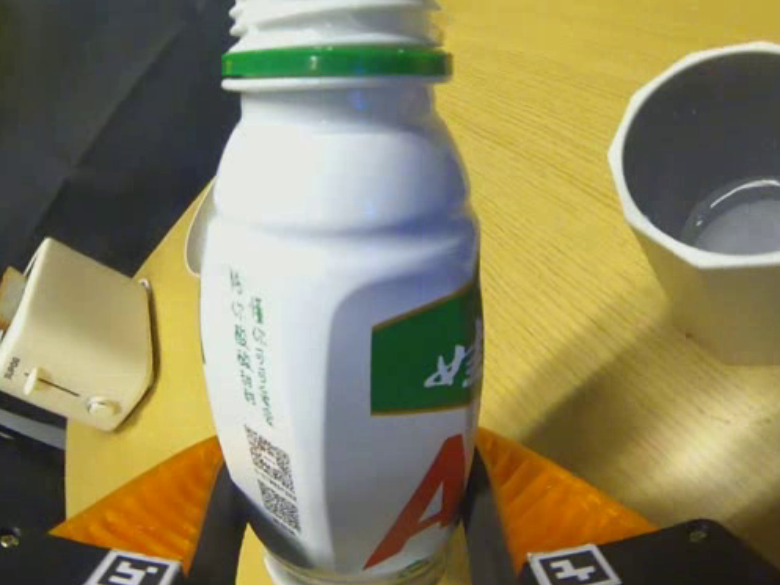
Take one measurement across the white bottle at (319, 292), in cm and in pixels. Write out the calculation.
Real span ≈ 4.8 cm
Edge pixels: (200, 298), (477, 286)
Span in the image = √((477 − 200)² + (298 − 286)²) = 277 px
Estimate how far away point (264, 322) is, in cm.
7.8
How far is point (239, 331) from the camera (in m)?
0.082
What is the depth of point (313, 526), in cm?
8.8
